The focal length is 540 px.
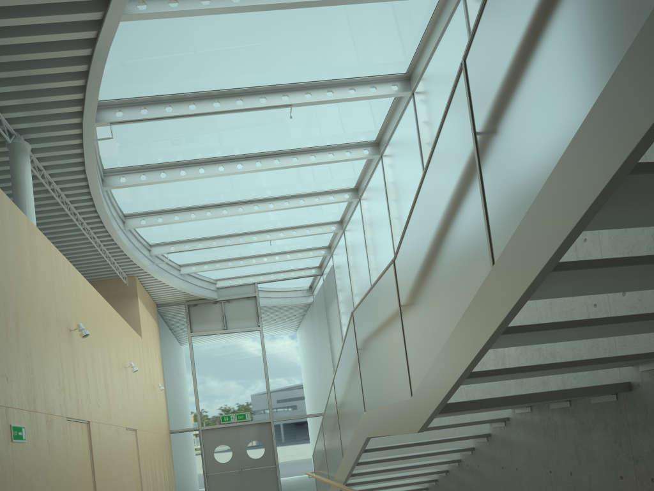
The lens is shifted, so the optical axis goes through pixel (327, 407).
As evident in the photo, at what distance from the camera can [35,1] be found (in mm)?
4447

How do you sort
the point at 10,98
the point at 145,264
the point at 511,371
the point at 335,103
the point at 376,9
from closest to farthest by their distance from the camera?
the point at 511,371 → the point at 10,98 → the point at 376,9 → the point at 335,103 → the point at 145,264

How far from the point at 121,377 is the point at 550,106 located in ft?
28.2

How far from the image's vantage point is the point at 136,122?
22.2 feet

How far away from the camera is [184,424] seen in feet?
48.8

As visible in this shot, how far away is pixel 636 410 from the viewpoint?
12.6ft

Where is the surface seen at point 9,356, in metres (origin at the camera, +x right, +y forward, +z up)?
(-2.82, 4.81, 0.46)

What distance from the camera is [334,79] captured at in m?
7.09

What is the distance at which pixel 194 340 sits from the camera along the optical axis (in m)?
15.1

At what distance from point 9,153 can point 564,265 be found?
6.44 m

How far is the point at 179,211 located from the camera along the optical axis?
10147mm

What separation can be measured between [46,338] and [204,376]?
9252 mm

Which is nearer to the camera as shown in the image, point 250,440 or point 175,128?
point 175,128

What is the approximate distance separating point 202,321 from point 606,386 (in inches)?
505

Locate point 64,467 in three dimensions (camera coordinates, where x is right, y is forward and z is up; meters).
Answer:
(-2.86, 5.91, -0.65)

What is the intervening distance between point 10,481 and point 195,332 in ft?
36.1

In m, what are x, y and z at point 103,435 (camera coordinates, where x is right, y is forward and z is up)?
(-3.18, 7.74, -0.38)

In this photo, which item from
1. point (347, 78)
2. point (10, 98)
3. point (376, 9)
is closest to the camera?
point (10, 98)

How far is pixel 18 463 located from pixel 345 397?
3.31m

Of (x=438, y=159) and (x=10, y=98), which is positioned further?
(x=10, y=98)

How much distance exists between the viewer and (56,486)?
5.61 metres

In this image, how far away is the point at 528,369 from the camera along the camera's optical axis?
3190mm

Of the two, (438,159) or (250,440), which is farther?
(250,440)
